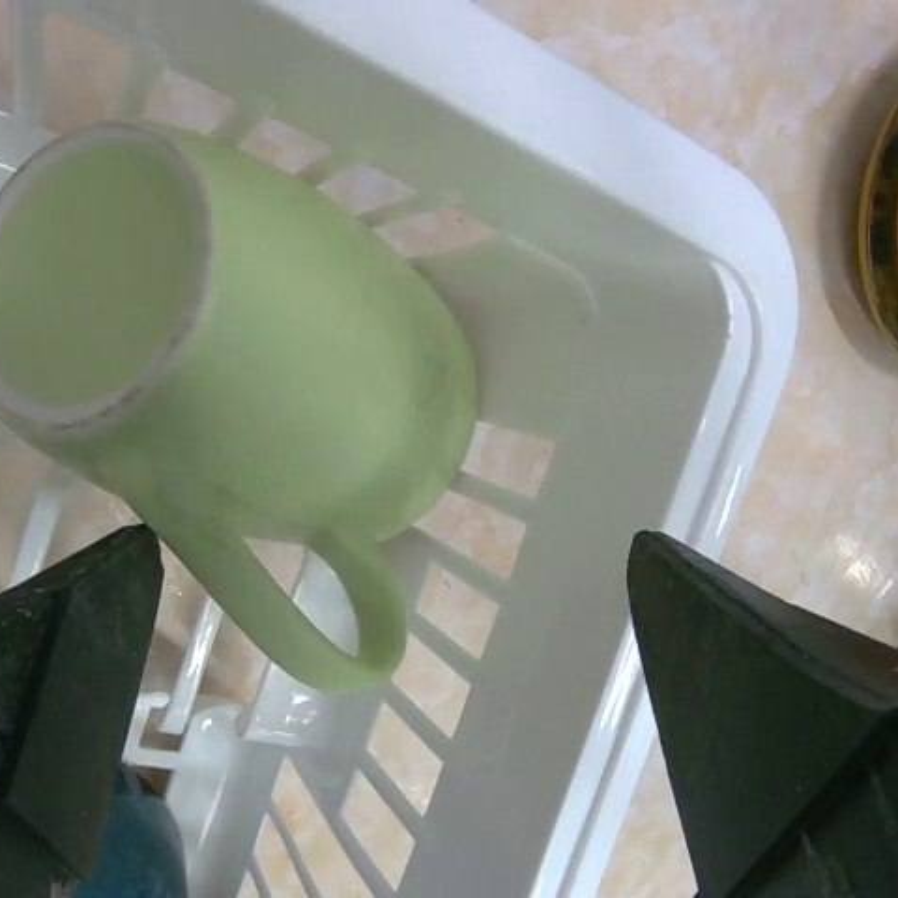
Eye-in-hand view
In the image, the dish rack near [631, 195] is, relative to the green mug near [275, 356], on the right.
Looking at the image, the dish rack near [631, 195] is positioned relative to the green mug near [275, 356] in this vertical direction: up.
